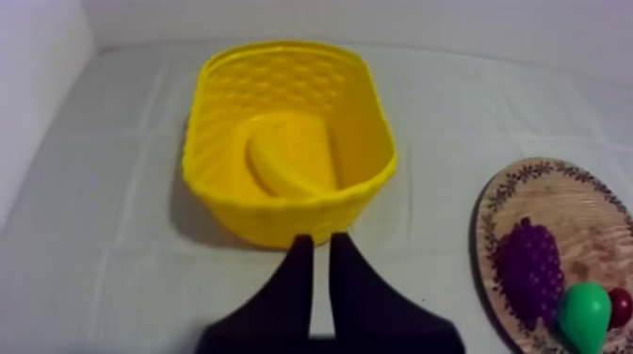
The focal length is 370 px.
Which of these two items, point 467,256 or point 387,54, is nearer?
point 467,256

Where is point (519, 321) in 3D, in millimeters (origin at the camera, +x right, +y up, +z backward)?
(225, -157, -335)

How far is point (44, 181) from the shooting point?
42.5 cm

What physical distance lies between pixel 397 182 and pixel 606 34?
626mm

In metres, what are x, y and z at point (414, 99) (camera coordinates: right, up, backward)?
(0.156, 0.127, -0.550)

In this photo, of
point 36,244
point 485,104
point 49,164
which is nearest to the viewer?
point 36,244

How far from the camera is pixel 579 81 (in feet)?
2.073

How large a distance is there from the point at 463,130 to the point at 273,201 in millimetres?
354

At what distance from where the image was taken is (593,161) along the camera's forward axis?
49.4cm

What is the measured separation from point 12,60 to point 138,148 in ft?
0.842

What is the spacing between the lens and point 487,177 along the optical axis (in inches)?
18.24

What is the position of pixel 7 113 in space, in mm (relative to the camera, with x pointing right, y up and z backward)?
(-451, 97, -382)

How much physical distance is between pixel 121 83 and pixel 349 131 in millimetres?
401

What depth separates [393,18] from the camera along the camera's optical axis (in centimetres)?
58.8

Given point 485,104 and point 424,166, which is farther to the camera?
point 485,104

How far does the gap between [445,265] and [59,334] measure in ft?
1.468

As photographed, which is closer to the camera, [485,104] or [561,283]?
[561,283]

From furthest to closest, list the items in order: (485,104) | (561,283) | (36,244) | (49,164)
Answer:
(485,104) > (49,164) > (36,244) > (561,283)

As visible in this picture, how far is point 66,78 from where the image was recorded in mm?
526

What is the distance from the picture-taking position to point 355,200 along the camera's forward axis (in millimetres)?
310

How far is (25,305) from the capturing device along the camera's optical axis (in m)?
0.319

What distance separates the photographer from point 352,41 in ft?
2.064

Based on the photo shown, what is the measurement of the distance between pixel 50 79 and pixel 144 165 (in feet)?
0.886
